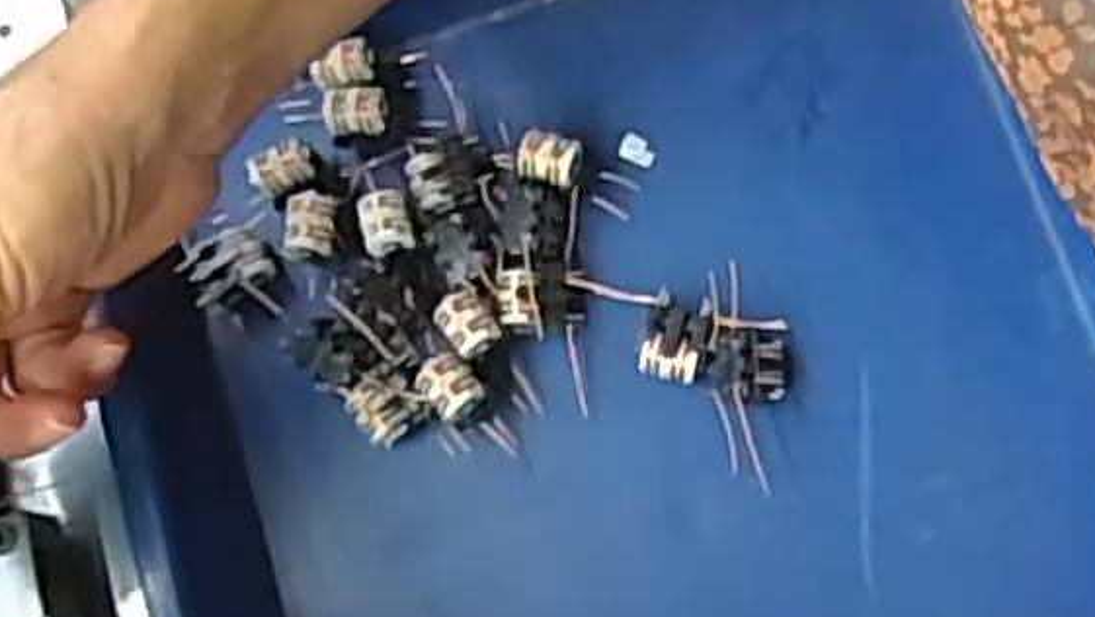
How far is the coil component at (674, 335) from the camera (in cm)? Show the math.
Edges: (674, 295), (674, 384)
Physical size ≈ 2.6 cm
Size in pixels = 384 − 295 = 89 px
Focal length ≈ 1360 px
Depth = focal length × physical size ÷ size in pixels = 1360 × 2.6 ÷ 89 = 39.7 cm
